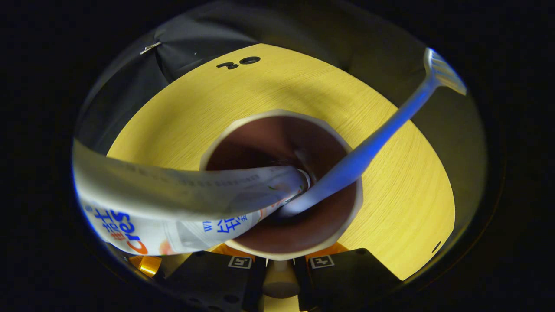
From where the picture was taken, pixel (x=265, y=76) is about 24.8 cm away.
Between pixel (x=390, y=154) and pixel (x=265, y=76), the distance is 29.0 cm.
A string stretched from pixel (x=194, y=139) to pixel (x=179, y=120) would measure 8.7 cm.
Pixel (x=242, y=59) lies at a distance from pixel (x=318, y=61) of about 21.2 cm.
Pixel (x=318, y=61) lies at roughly 25.5 cm from the camera.
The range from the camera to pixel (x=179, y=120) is 23.8 cm.
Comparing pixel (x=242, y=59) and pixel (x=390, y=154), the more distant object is pixel (x=242, y=59).
